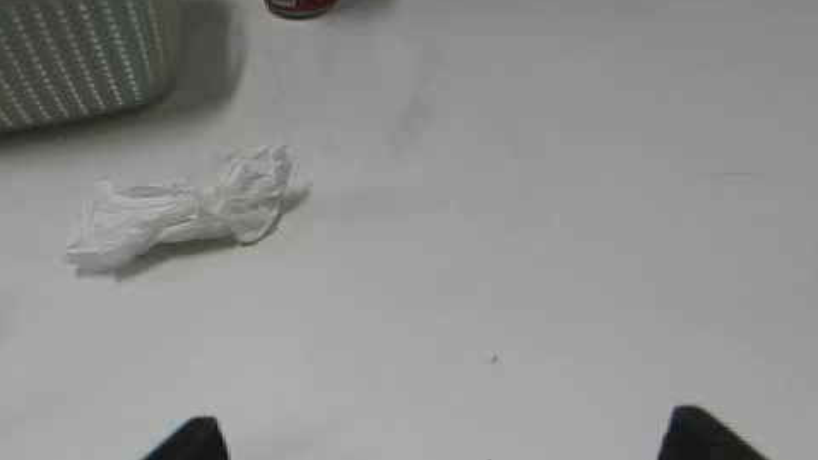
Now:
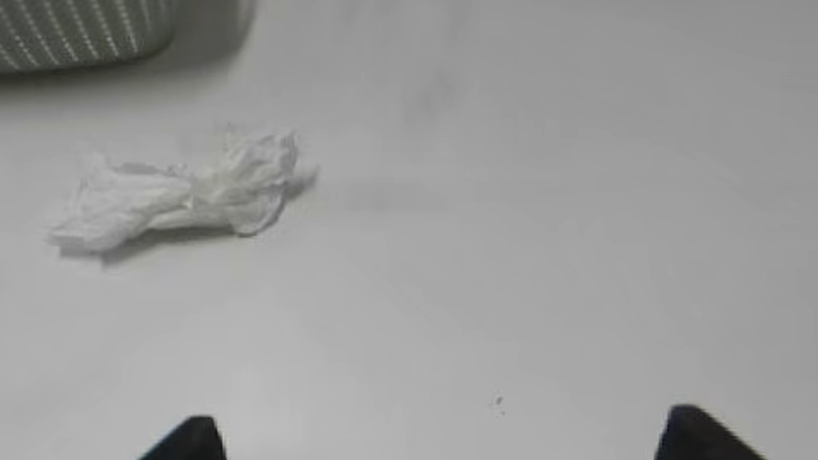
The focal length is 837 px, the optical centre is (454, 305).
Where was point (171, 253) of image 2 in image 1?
[180, 265]
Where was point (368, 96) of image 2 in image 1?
[354, 120]
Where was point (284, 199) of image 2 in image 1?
[282, 210]
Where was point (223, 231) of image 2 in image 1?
[226, 241]
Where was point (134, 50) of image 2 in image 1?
[137, 98]
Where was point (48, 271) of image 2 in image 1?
[65, 289]
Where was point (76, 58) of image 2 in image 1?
[84, 110]
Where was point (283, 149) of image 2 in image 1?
[277, 162]
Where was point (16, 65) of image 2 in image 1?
[29, 119]
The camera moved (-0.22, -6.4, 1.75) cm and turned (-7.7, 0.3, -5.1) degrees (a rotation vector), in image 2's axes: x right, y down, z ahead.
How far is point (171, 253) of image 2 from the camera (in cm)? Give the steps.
In image 1: (180, 265)
Lens distortion: small
With the camera's turn undone = (180, 265) rotated by (7.7, -0.3, 5.1) degrees = (180, 126)
Disparity in y = 126 − 253 = -127 px
Pixels from centre = 126 − 305 = -179 px
Depth = (focal length × move down − pixels from centre × move ahead) ÷ disparity = (837 × (-6.4) − (-179) × 1.75) ÷ (-127) = (-5356.8 − (-313.25)) ÷ (-127) = -5043.55 ÷ (-127) = 39.7 cm
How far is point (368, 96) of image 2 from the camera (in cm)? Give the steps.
In image 1: (354, 120)
Lens distortion: small
With the camera's turn undone = (354, 120) rotated by (7.7, -0.3, 5.1) degrees = (368, -11)
Disparity in y = -11 − 96 = -107 px
Pixels from centre = -11 − 305 = -316 px
Depth = (focal length × move down − pixels from centre × move ahead) ÷ disparity = (837 × (-6.4) − (-316) × 1.75) ÷ (-107) = (-5356.8 − (-553)) ÷ (-107) = -4803.8 ÷ (-107) = 44.9 cm
